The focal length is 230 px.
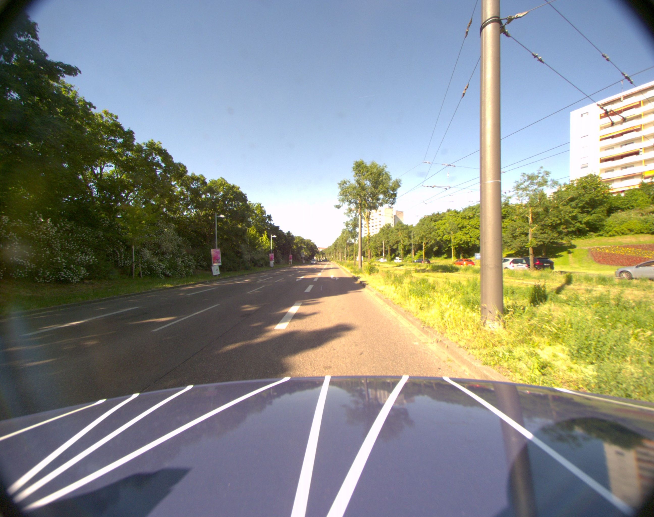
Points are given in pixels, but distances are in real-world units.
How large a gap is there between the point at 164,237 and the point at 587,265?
4630cm

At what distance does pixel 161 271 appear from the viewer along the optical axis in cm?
1737

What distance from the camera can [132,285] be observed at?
14.6 meters

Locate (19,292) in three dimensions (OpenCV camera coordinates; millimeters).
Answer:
(-13639, 1383, 10137)

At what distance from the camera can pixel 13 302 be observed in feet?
30.7

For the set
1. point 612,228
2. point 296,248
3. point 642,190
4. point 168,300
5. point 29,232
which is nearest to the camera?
point 168,300

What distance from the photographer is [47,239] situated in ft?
39.5

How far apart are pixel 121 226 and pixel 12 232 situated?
6.88m

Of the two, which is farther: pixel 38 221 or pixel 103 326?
pixel 38 221

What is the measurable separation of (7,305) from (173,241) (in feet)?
42.9

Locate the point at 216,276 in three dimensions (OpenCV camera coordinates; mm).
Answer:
(-11086, 1485, 22700)

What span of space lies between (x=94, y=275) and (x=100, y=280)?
41 cm

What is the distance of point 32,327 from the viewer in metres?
6.61

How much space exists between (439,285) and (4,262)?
20.4 m

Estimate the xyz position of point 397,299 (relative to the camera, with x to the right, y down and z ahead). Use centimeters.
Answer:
(234, 128, 775)

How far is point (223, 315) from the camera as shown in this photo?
7.37 metres

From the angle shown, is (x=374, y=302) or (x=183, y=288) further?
(x=183, y=288)

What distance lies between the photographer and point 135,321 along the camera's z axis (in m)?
6.84

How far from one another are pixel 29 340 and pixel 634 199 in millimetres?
61780

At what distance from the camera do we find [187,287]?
16.2 meters

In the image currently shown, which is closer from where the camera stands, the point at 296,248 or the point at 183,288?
the point at 183,288

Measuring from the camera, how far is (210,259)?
26233 millimetres

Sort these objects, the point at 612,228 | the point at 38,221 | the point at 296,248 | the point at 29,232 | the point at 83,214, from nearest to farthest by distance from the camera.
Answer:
1. the point at 29,232
2. the point at 38,221
3. the point at 83,214
4. the point at 612,228
5. the point at 296,248
